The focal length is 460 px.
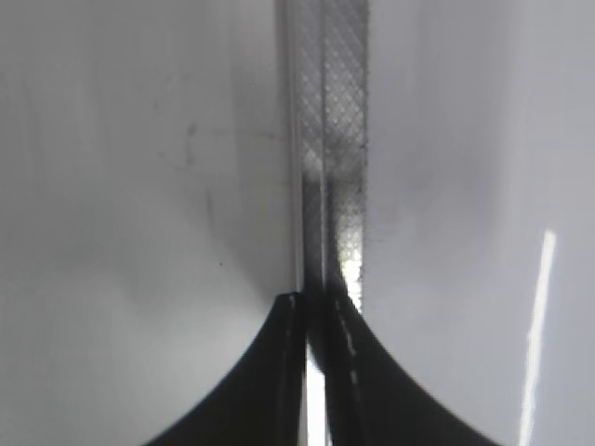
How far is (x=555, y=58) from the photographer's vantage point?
115 millimetres

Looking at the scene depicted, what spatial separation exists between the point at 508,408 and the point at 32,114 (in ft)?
0.50

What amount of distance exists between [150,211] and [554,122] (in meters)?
0.10

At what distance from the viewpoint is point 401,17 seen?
0.11m

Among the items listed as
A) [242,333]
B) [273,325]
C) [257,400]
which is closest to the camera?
[257,400]

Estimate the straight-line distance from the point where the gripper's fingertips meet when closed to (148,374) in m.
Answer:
0.04

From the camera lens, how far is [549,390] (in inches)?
5.50

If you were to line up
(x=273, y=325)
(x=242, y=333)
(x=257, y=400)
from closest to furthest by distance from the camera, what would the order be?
(x=257, y=400) < (x=273, y=325) < (x=242, y=333)

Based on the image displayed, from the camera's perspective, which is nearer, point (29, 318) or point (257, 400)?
point (257, 400)

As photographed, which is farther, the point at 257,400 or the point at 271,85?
the point at 271,85

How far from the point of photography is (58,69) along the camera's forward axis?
9.9cm

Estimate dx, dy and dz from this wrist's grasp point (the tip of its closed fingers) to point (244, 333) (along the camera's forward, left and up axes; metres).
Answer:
(0.001, 0.017, -0.002)

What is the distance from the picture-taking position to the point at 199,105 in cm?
10.3

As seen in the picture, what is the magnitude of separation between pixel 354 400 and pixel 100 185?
0.07 meters

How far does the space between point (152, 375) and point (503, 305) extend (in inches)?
3.85

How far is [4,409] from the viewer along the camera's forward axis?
0.12 m

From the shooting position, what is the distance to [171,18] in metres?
0.10

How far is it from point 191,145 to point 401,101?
0.05 metres

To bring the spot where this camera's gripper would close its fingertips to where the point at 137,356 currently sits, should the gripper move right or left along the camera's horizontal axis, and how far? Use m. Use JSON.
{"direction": "left", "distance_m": 0.044}

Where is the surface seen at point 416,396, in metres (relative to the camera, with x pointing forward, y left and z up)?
(0.074, -0.019, -0.030)

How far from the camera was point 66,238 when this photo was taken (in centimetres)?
10.9

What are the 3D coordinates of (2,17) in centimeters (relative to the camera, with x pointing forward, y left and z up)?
(9.8, 6.3, 4.1)

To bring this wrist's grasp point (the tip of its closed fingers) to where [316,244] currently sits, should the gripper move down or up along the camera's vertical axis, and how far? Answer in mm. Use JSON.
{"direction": "up", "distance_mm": 22}

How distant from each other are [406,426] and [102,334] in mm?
85

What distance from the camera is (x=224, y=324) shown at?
0.12 m

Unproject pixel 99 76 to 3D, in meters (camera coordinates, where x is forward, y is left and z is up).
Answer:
(0.100, 0.043, 0.028)
